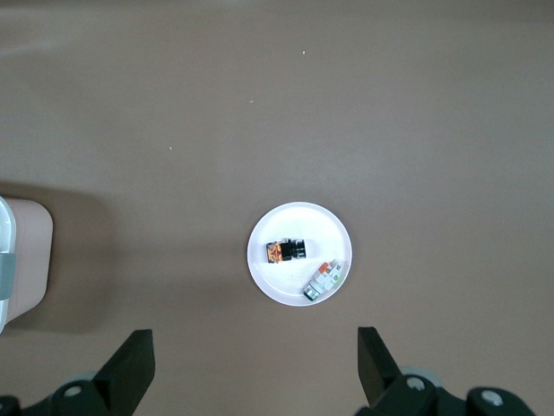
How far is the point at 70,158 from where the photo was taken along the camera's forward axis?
0.62 metres

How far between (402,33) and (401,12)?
3.9 centimetres

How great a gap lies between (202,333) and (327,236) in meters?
0.29

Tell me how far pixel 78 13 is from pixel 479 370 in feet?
3.19

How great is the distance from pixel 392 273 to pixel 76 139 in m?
0.62

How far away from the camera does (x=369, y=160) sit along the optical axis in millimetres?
624

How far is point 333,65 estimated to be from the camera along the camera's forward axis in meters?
0.62

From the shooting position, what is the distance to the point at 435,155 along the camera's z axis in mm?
625

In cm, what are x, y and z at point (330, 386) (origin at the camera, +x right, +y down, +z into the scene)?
(9.8, 32.8, 63.2)

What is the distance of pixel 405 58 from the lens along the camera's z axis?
2.039ft

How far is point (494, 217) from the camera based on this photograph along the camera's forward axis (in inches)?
24.76

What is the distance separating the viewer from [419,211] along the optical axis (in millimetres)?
627

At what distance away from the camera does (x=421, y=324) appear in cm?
63.1

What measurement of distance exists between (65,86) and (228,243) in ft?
1.32

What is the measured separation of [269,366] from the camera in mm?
630

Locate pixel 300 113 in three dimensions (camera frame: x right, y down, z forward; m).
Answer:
(0.043, -0.169, 0.621)

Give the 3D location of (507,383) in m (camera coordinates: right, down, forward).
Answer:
(0.428, 0.325, 0.635)

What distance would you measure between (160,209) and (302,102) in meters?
0.32
